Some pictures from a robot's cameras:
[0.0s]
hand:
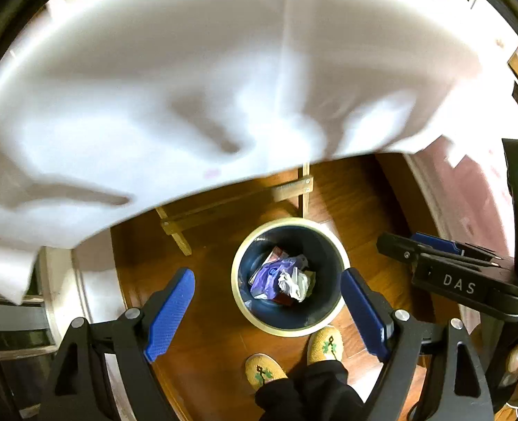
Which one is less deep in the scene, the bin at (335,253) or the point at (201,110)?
The point at (201,110).
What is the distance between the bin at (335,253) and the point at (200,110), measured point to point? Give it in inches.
About 16.5 inches.
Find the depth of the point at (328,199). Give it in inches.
About 28.2 inches.
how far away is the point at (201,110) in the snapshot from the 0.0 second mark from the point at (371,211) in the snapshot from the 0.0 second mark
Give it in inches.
About 30.4 inches.
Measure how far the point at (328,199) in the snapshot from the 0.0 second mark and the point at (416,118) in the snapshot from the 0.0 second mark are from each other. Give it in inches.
About 24.0 inches.
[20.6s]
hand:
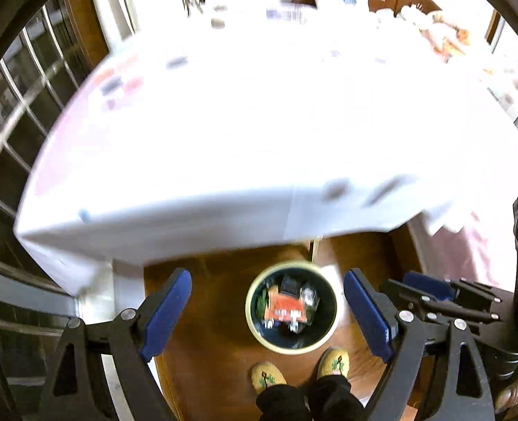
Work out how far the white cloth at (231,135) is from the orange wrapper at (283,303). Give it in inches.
About 19.6 inches.
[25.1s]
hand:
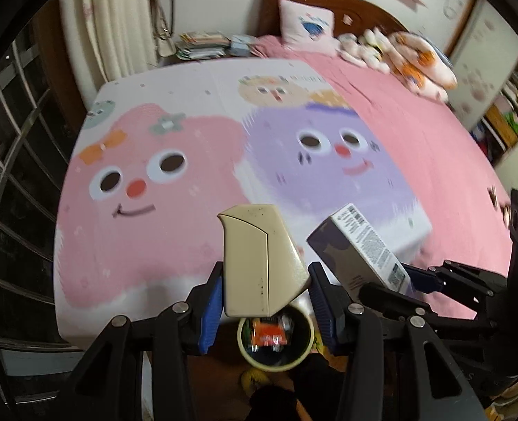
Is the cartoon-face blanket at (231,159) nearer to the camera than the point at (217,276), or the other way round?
The point at (217,276).
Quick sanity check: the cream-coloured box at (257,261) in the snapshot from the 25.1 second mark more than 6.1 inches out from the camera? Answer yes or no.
No.
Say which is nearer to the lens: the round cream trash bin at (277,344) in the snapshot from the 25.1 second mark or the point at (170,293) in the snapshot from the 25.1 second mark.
The point at (170,293) in the snapshot from the 25.1 second mark.
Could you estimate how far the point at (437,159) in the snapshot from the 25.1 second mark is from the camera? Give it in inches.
About 27.2 inches.
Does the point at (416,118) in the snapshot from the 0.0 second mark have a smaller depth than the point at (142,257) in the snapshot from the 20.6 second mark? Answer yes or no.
Yes.
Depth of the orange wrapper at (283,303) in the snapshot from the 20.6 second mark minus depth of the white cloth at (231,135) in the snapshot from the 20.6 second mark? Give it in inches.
About 14.9 inches.
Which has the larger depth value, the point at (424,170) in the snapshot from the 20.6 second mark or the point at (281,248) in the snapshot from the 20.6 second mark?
The point at (281,248) in the snapshot from the 20.6 second mark.
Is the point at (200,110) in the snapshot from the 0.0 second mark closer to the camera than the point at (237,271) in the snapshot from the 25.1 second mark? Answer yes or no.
Yes.
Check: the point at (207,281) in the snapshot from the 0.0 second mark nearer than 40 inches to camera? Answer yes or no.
Yes.
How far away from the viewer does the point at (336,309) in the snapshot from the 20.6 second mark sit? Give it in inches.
About 18.6 inches.
